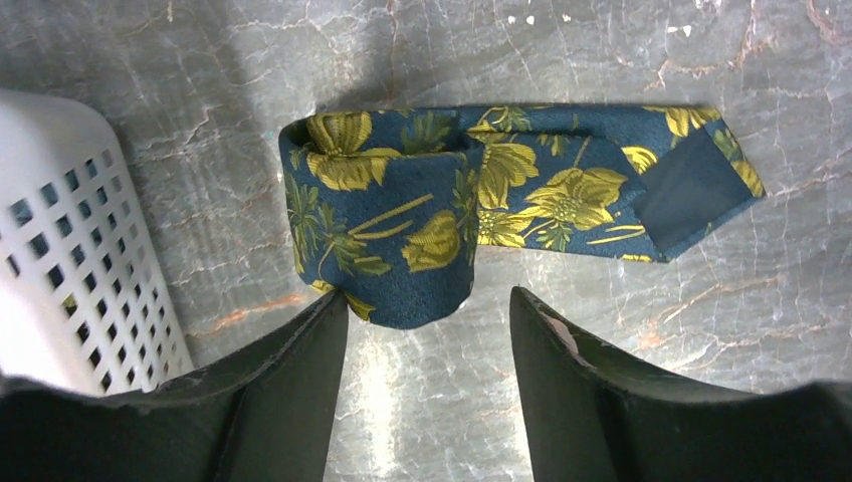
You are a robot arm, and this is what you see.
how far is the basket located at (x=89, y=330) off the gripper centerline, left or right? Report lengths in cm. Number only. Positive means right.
-10.9

